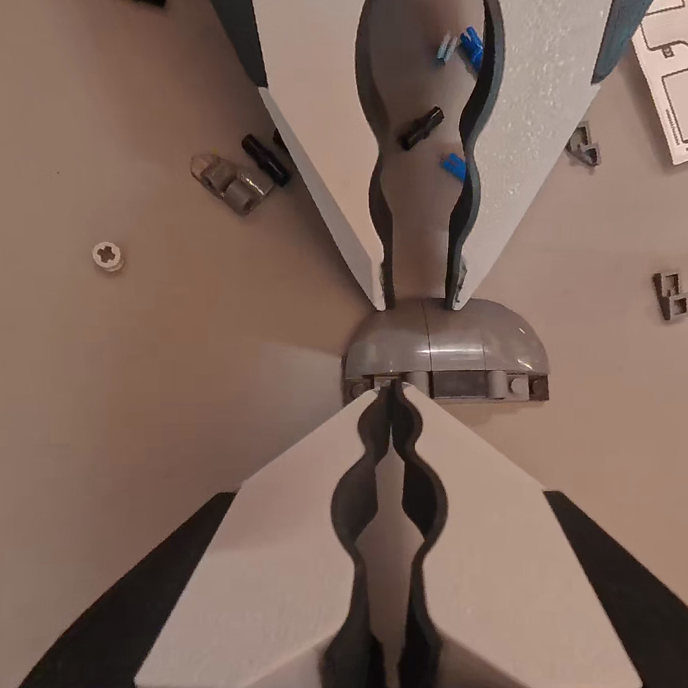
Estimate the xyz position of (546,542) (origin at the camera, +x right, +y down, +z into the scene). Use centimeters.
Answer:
(3.3, 3.2, 7.8)

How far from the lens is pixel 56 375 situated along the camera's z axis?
157 millimetres

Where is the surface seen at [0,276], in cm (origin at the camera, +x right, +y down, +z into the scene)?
(-9.3, -1.5, 16.3)

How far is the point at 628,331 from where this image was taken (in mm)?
174

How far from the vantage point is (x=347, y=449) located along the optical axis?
0.341 feet

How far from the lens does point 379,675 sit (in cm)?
13.9

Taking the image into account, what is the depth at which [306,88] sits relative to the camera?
0.392 ft

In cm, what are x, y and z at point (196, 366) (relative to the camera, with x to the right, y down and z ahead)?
(-4.2, 0.9, 16.1)

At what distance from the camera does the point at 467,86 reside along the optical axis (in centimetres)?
19.2

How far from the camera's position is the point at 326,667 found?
63 mm

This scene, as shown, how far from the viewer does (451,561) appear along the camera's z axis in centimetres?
7.5

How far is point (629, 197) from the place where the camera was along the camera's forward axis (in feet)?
0.613
